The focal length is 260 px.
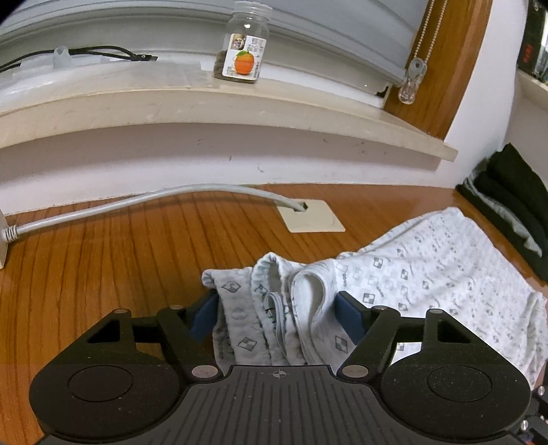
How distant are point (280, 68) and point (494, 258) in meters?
0.422

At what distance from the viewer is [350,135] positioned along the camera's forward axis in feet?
0.826

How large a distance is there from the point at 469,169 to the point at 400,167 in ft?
1.302

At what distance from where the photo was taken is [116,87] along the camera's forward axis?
0.415 feet

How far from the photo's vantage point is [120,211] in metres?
0.200

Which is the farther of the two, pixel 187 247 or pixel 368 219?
pixel 368 219

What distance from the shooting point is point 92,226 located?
17.7 centimetres

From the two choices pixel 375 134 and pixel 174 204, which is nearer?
pixel 174 204

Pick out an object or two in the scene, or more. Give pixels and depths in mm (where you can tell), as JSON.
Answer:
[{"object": "white plate", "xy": [310, 216], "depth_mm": 273}, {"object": "wooden table", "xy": [103, 260], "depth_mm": 157}, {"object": "grey cable", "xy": [137, 202]}, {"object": "bottle", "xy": [245, 51], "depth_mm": 195}, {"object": "window sill", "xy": [206, 99]}]

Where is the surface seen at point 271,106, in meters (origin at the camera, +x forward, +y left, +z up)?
(0.192, 0.007, 0.102)

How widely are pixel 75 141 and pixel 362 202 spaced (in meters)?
0.343

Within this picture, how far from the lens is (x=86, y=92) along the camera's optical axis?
4.43 inches

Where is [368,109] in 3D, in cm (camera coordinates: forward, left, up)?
(34.0, -13.4, 18.7)

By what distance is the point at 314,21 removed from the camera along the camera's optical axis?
236mm

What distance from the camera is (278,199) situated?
0.852 feet

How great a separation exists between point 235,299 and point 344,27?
1.161ft

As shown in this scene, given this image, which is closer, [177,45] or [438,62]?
[177,45]

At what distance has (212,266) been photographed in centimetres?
18.6
